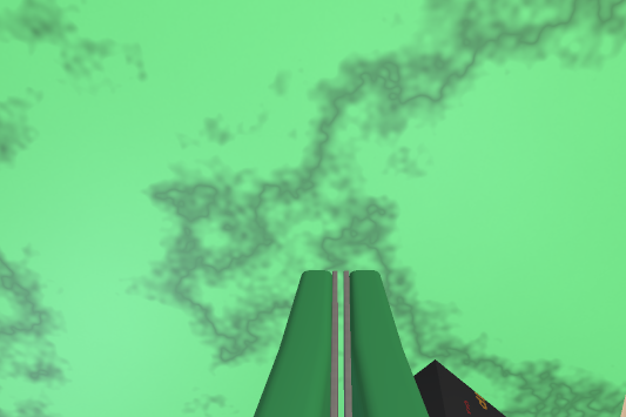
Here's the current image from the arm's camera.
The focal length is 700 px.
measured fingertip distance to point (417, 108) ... 6.2 centimetres
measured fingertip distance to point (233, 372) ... 8.7 centimetres
